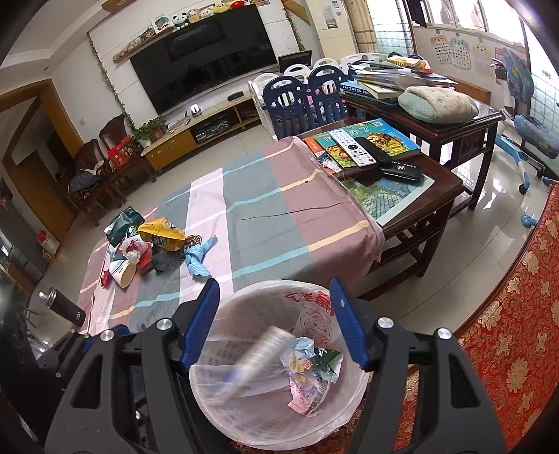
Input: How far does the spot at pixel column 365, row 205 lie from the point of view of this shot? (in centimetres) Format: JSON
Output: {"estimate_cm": 42.7}
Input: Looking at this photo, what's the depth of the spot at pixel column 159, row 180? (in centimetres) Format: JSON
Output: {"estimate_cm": 226.2}
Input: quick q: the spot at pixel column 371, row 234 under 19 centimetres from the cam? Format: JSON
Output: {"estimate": false}
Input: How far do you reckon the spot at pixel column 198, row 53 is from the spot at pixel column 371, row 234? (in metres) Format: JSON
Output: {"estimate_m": 2.761}
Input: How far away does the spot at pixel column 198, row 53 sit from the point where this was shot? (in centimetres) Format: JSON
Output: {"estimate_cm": 181.8}
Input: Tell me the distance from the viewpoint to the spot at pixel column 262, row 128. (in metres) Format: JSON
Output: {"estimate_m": 2.251}
